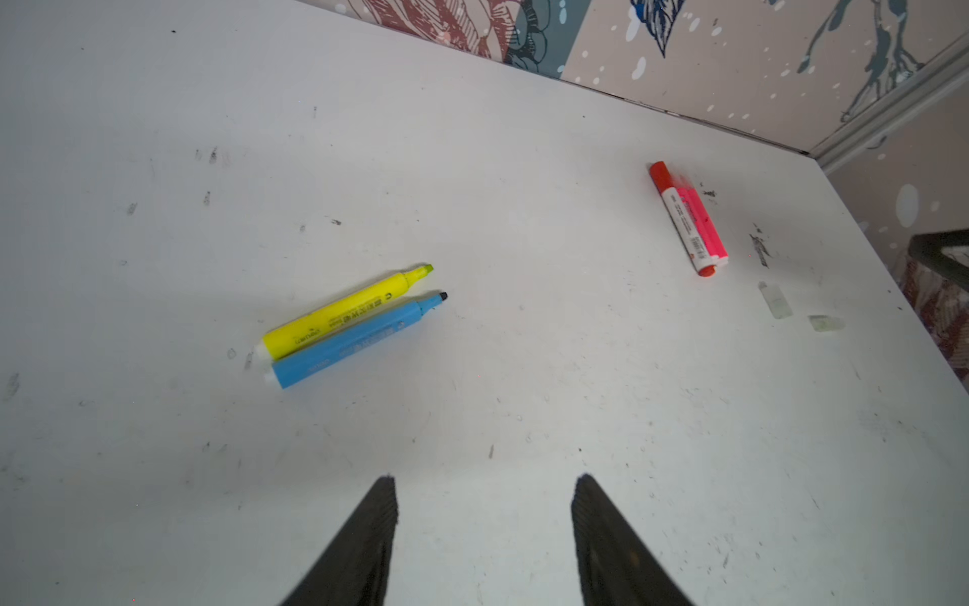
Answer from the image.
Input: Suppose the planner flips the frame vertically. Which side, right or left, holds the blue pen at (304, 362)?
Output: Left
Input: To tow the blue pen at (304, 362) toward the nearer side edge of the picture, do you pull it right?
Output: No
